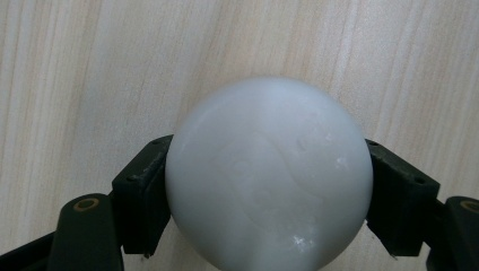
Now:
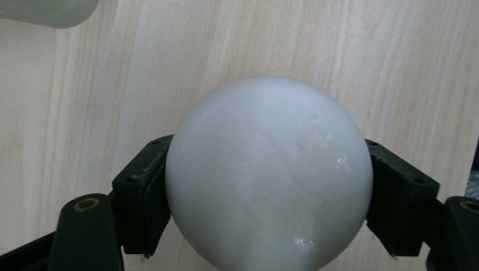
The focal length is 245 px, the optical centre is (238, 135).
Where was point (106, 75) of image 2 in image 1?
[73, 18]
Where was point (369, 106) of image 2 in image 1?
[390, 67]
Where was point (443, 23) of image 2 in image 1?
out of view
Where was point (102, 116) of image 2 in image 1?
[67, 69]
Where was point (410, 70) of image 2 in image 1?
[443, 23]
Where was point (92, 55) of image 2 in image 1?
out of view
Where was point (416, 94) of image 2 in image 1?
[449, 53]
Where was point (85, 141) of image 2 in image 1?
[46, 98]
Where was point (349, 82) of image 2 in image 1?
[367, 37]
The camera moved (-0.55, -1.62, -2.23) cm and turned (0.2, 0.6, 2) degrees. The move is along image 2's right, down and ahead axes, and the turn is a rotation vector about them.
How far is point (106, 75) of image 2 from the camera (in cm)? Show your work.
Match in image 1: (73, 18)
Lens distortion: small
With the camera's turn undone = (73, 18) rotated by (-0.2, -0.6, -2) degrees = (66, 24)
Parallax in y = 24 − 75 = -51 px
Pixels from centre = 24 − 135 = -111 px
Depth = (focal length × move down − pixels from centre × move ahead) ÷ parallax = (245 × (-1.62) − (-111) × (-2.23)) ÷ (-51) = (-396.9 − 247.53) ÷ (-51) = -644.43 ÷ (-51) = 12.6 cm
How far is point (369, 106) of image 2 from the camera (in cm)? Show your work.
Match in image 1: (390, 67)
Lens distortion: small
With the camera's turn undone = (390, 67) rotated by (-0.2, -0.6, -2) degrees = (384, 63)
Parallax in y = 63 − 106 = -43 px
Pixels from centre = 63 − 135 = -72 px
Depth = (focal length × move down − pixels from centre × move ahead) ÷ parallax = (245 × (-1.62) − (-72) × (-2.23)) ÷ (-43) = (-396.9 − 160.56) ÷ (-43) = -557.46 ÷ (-43) = 13.0 cm
